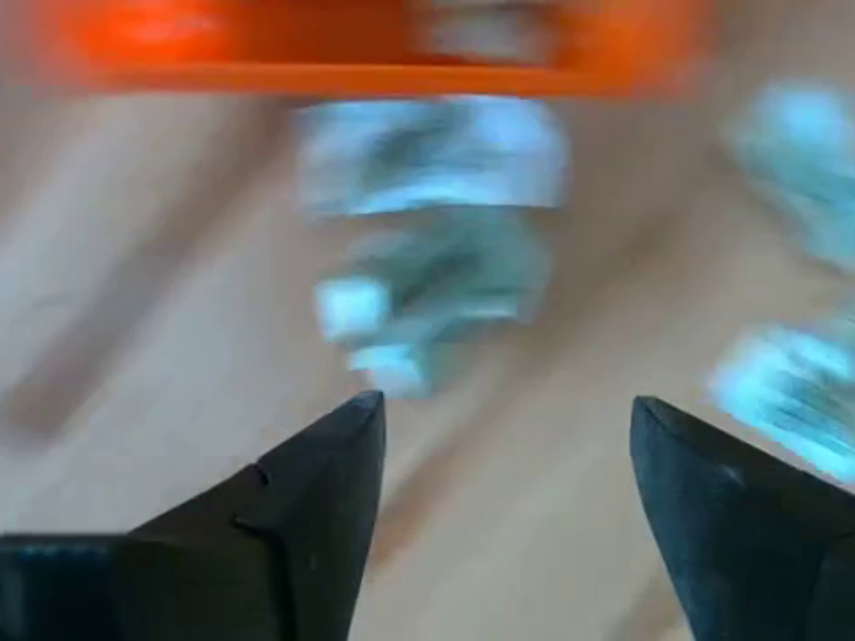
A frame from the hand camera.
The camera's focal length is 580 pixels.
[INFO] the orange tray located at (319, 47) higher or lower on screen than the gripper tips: higher
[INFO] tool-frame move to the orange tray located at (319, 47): 1.8 in to the left, 2.8 in up, 2.3 in forward
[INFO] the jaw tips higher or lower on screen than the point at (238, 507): higher
